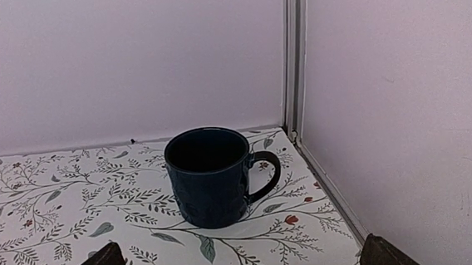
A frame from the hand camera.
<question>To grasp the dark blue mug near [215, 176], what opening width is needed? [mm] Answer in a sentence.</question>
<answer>A grasp on the dark blue mug near [215, 176] requires a jaw opening of about 113 millimetres.</answer>
